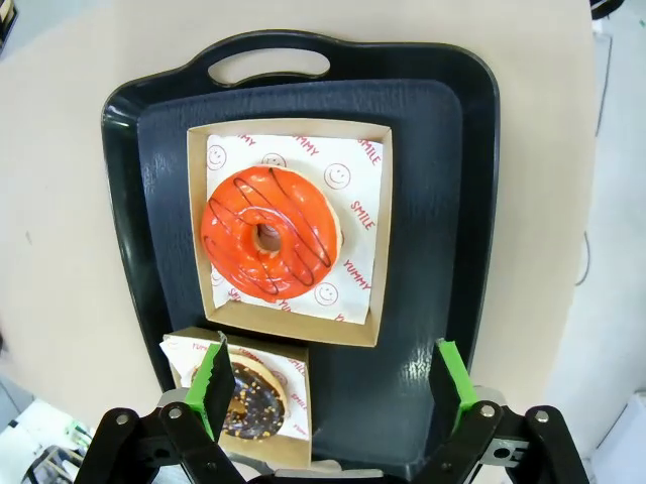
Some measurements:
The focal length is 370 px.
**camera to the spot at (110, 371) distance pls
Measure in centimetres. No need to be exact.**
39 centimetres

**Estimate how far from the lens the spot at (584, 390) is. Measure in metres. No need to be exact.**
1.19 metres

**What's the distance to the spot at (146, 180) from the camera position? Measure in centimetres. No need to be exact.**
28 centimetres

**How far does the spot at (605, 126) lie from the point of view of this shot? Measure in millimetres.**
850 millimetres

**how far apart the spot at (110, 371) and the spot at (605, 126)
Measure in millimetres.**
1330 millimetres

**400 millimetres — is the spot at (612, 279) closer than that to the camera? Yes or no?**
no

